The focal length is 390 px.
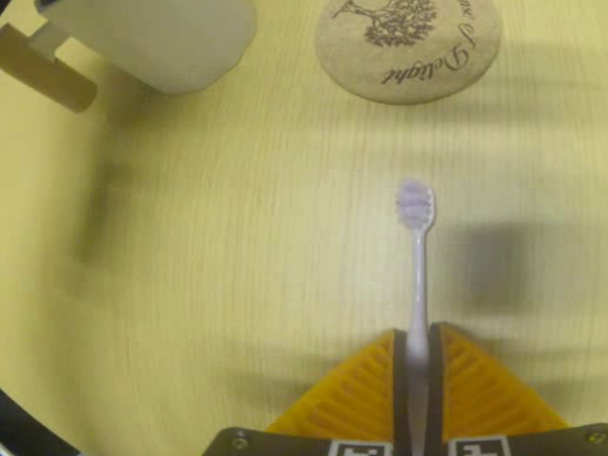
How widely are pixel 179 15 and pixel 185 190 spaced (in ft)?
0.313

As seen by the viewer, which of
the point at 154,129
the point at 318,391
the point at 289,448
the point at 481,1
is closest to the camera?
the point at 289,448

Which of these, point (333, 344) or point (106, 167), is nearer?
point (333, 344)

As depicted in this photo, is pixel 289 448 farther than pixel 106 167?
No

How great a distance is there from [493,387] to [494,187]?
0.089m

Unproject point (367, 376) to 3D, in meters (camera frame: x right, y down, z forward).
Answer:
(0.018, 0.057, 0.117)

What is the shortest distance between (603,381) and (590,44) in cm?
18.5

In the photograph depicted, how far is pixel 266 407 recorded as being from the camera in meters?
0.167

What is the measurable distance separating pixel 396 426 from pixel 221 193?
13.6 centimetres

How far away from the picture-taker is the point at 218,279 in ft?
0.584

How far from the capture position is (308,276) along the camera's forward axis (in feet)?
0.533

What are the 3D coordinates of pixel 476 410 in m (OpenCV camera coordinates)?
(0.043, 0.060, 0.087)

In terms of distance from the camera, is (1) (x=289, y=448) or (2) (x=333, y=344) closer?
(1) (x=289, y=448)

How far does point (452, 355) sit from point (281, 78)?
16.0 centimetres

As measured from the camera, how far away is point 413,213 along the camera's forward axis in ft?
0.482

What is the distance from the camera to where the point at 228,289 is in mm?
176

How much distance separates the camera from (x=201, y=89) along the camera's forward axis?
0.192 m

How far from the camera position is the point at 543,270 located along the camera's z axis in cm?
12.8

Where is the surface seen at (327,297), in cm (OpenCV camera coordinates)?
(0.9, 3.4, 15.9)

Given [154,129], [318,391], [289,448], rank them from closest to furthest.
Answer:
1. [289,448]
2. [318,391]
3. [154,129]

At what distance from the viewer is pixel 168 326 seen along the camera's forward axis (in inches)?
7.41

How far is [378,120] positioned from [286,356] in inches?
4.99

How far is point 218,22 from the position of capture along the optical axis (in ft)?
0.508
